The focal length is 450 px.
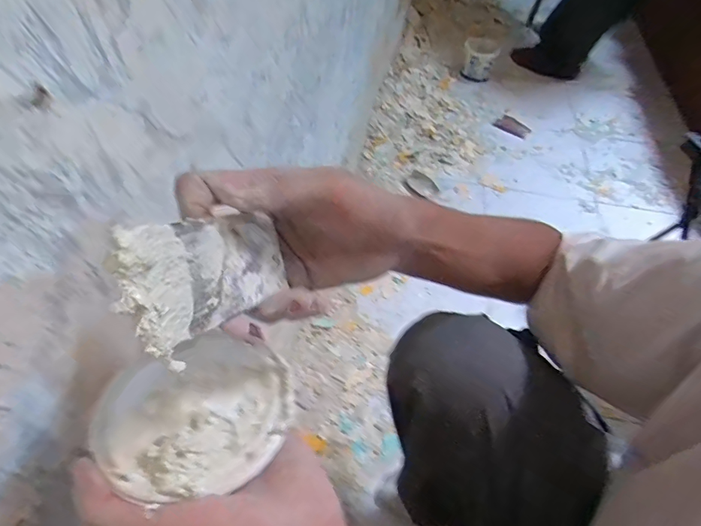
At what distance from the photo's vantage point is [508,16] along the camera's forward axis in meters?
1.901

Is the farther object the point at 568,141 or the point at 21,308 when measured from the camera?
the point at 568,141

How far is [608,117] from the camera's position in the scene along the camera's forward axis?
1.540 meters

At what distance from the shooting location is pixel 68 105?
229 millimetres

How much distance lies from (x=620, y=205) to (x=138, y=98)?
52.81 inches

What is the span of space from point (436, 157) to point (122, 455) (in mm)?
1186

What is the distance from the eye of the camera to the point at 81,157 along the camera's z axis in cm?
24.7

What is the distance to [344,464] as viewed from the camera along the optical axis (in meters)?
0.764

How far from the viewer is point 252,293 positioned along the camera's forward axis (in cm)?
23.2

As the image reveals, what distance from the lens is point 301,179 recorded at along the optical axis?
23.0cm

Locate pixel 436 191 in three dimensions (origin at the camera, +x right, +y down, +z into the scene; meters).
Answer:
(0.237, -0.196, 1.221)

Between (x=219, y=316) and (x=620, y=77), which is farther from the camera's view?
(x=620, y=77)

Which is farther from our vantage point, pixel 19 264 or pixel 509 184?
pixel 509 184

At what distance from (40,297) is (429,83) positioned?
1.455 meters

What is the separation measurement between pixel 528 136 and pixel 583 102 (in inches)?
13.45

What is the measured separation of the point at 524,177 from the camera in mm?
1283

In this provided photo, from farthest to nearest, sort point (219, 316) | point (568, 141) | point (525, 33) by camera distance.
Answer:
point (525, 33), point (568, 141), point (219, 316)

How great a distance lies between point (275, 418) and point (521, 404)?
0.707 ft

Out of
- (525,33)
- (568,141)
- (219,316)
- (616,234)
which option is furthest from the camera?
(525,33)

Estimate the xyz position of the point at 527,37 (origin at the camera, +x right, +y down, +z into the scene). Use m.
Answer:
(0.777, -0.993, 1.960)

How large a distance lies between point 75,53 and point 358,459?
724mm

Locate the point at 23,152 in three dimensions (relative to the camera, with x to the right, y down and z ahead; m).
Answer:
(-0.154, -0.052, 0.209)

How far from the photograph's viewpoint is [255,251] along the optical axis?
0.240 meters
